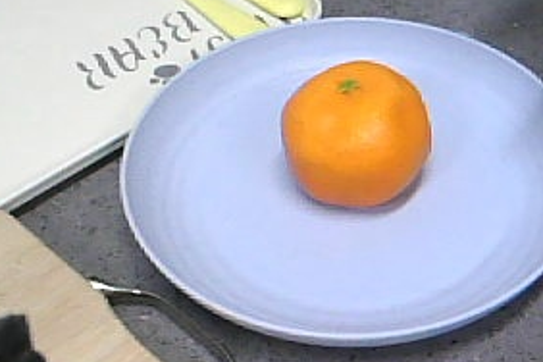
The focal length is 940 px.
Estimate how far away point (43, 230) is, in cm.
46.1
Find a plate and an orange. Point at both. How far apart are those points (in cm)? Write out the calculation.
Plate: pixel (299, 268), depth ≈ 44.0 cm
Orange: pixel (355, 124), depth ≈ 43.2 cm
Gap across the image ≈ 7.2 cm
Depth gap = 44.0 − 43.2 = 0.8 cm
Distance = √(gap across the image² + depth gap²) = √(7.2² + 0.8²) = 7.2 cm
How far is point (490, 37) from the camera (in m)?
0.584
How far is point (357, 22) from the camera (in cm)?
53.8
